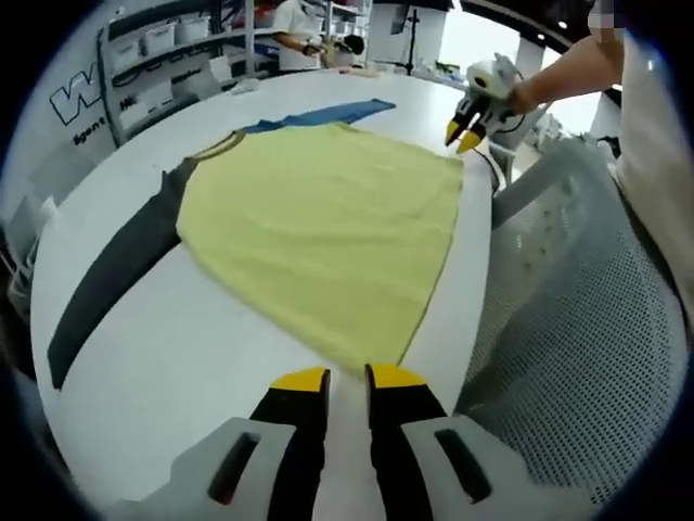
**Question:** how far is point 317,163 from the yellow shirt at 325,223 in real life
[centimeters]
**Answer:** 12.5 cm.

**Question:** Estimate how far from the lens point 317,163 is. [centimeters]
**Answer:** 30.4 cm.

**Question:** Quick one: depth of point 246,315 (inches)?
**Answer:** 6.5 in.

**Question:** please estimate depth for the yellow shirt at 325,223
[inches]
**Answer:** 9.1 in.

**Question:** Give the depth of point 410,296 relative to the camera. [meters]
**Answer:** 0.188 m.

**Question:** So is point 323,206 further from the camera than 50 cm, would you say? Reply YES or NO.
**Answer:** NO.

